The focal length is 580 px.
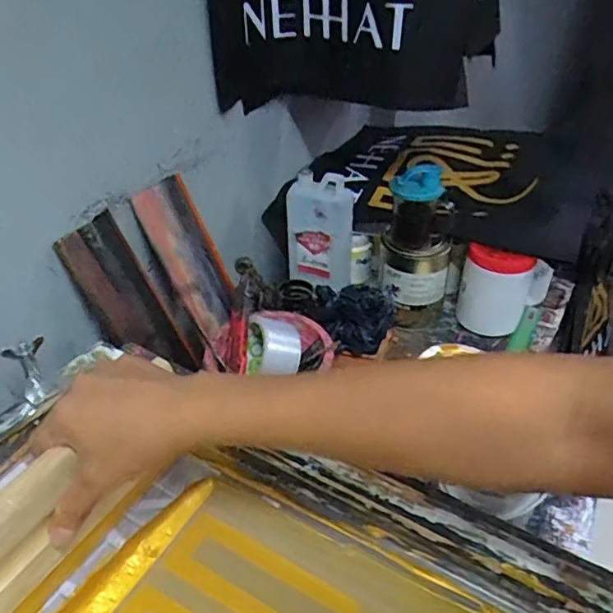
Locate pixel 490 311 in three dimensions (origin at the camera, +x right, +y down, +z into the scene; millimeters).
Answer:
(315, 8, 1000)

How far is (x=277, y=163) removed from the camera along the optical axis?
41.66 inches

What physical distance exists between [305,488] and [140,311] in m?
0.340

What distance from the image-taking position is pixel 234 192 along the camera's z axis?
0.975m

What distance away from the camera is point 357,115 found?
1.197m

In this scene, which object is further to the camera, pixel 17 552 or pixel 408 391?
pixel 17 552

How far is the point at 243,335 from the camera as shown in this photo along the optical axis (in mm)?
725

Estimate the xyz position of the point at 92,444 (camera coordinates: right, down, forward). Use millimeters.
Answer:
(-139, 90, 378)

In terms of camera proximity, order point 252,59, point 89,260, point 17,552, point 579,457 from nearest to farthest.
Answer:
point 579,457 < point 17,552 < point 89,260 < point 252,59

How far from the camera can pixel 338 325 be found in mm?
808

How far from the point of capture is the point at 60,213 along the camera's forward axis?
0.697 meters

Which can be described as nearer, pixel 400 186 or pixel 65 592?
pixel 65 592

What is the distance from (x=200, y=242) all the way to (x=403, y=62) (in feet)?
1.411

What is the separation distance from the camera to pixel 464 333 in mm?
942

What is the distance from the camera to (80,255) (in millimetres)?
680

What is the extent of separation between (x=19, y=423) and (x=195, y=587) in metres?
0.222

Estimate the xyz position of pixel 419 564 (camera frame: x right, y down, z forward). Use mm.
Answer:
(89, 204, 462)

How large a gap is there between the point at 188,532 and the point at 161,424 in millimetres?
151

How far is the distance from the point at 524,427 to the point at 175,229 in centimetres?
59.3

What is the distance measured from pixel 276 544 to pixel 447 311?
607mm

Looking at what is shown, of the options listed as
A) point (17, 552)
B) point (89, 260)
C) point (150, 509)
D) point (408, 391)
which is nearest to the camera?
point (408, 391)

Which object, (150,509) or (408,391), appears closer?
(408,391)

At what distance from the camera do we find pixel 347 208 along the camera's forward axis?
0.931m
